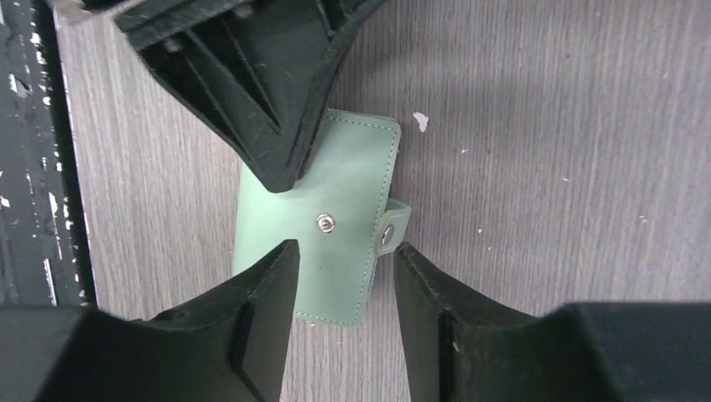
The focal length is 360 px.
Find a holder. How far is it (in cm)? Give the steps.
Location: (335, 201)
Edges: (314, 323), (332, 109)
Size in pixels = sqrt((332 - 314)^2 + (323 - 109)^2) = 215 px
Actual size: about 10.5 cm
Distance = focal length * actual size / size in pixels = 360 * 10.5 / 215 = 17.6 cm
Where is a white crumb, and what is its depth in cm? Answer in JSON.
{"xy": [419, 121], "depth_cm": 18.7}
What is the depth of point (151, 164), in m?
0.200
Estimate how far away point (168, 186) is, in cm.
20.2
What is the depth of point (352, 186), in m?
0.169
